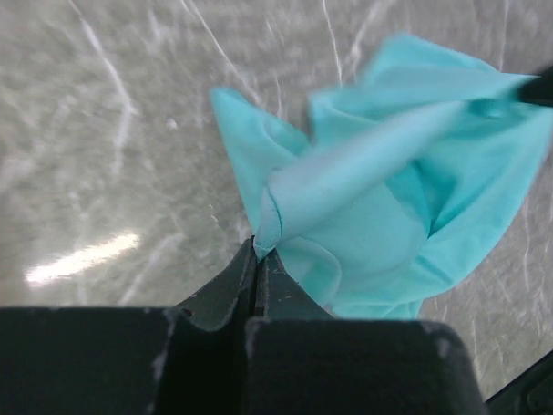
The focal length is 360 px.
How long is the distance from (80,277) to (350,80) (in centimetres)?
34.5

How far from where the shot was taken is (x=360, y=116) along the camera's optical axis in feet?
1.098

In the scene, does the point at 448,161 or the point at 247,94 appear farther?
the point at 247,94

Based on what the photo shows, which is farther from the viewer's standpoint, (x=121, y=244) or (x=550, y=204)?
(x=550, y=204)

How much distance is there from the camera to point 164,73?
353 mm

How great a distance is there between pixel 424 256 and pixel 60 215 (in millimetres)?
330

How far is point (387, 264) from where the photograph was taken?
304mm

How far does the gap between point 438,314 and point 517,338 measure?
0.118 meters

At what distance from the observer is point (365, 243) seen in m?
0.289

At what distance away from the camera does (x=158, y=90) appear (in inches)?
13.75

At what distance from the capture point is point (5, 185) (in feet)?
0.992

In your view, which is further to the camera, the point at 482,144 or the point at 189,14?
the point at 189,14

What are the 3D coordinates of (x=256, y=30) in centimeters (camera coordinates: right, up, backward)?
(-2.2, 19.3, -38.7)

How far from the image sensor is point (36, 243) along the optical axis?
0.994 ft

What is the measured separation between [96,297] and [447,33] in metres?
0.513

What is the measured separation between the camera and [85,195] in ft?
1.045

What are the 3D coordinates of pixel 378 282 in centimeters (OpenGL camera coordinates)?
(9.1, -6.6, -31.6)

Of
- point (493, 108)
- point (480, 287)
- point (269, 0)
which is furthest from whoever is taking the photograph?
point (480, 287)

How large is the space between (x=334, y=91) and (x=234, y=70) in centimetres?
11.0

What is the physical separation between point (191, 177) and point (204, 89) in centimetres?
9.2

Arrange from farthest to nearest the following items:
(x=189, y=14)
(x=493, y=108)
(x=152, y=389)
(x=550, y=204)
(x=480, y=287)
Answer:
(x=550, y=204) > (x=480, y=287) > (x=189, y=14) > (x=493, y=108) > (x=152, y=389)

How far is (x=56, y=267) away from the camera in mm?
305

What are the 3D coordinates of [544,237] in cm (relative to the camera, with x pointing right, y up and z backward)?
(34.9, -3.9, -46.0)
